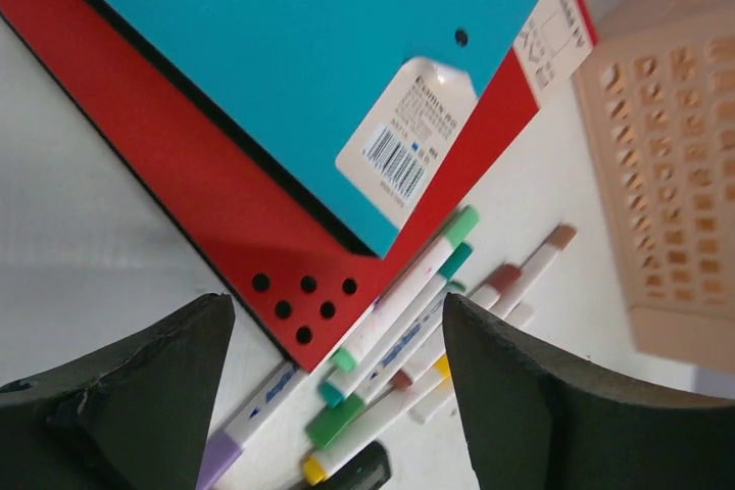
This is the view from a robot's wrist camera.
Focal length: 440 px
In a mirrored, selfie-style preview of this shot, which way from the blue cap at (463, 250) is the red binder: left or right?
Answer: right
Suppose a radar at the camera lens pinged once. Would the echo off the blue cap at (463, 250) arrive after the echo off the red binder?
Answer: yes
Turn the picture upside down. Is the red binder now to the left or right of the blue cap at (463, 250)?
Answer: right
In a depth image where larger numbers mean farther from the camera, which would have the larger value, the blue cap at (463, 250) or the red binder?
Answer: the blue cap
